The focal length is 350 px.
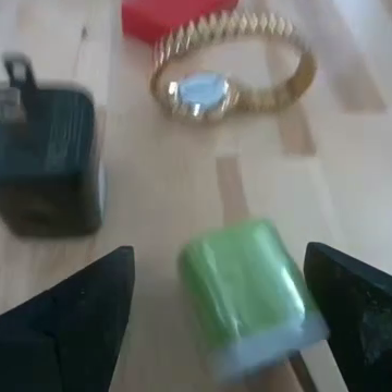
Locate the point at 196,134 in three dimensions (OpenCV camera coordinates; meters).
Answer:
(0.000, -0.026, 0.147)

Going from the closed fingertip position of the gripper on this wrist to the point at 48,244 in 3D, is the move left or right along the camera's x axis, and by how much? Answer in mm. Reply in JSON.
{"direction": "left", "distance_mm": 57}

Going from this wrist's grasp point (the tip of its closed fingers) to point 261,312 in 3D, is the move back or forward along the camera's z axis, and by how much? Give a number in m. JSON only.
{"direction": "back", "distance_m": 0.027}

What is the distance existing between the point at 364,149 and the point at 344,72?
50mm

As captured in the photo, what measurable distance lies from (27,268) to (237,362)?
2.83 inches

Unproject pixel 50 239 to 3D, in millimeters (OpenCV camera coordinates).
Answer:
(-48, 14, 116)

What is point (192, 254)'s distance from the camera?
9.2cm

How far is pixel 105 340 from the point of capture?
0.260 ft

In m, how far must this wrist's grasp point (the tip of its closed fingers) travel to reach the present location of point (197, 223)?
0.021

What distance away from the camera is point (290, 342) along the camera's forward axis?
81mm

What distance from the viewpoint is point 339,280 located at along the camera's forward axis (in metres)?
0.087

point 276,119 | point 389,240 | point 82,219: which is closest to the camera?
point 82,219

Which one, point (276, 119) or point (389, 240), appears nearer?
point (389, 240)

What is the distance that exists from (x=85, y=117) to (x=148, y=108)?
5.9 cm

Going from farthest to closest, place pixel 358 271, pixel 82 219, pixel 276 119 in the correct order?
pixel 276 119, pixel 82 219, pixel 358 271

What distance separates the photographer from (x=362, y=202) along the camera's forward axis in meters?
0.140

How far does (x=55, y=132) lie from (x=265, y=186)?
8.0 cm

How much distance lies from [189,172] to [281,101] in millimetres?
59

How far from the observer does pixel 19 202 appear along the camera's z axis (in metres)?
0.094

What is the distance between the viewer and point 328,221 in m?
0.133

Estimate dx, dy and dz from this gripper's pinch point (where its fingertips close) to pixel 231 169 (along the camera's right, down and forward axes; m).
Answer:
(0.005, -0.031, 0.031)

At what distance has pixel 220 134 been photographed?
149 mm

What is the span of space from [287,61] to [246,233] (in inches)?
4.72

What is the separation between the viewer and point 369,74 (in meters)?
0.181

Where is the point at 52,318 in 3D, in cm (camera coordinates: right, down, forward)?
(-2.5, 2.1, 6.1)

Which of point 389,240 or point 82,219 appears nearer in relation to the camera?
point 82,219

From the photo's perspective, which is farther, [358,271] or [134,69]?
[134,69]
